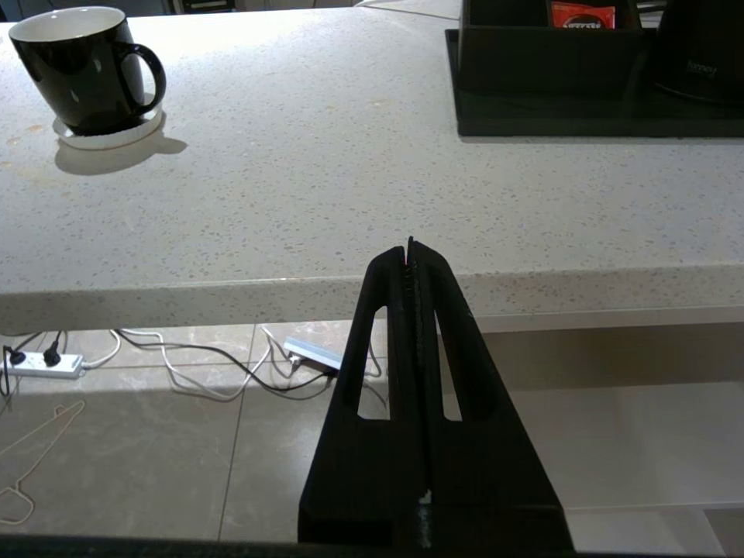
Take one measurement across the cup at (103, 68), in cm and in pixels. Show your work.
True size ≈ 10.0 cm
Endpoints: (43, 99), (147, 47)
Size in pixels = √((147 − 43)² + (99 − 47)²) = 116 px
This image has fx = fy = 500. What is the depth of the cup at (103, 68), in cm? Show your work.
Depth = focal length × true size / size in pixels = 500 × 10.0 / 116 = 43.1 cm
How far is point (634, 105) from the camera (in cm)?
45.0
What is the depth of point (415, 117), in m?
0.466
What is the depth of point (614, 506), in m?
0.605
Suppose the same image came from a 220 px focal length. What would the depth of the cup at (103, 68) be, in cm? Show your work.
Depth = focal length × true size / size in pixels = 220 × 10.0 / 116 = 19.0 cm
